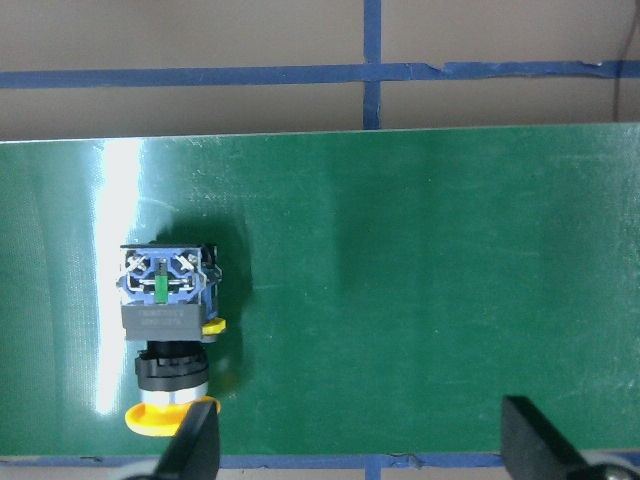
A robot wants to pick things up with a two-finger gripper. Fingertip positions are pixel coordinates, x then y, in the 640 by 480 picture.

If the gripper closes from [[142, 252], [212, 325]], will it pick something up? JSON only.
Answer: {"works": false, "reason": "too_narrow"}

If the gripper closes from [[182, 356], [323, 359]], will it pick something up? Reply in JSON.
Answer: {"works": false, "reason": "finger_hits_object"}

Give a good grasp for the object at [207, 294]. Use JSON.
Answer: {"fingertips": [[111, 333], [251, 327]]}

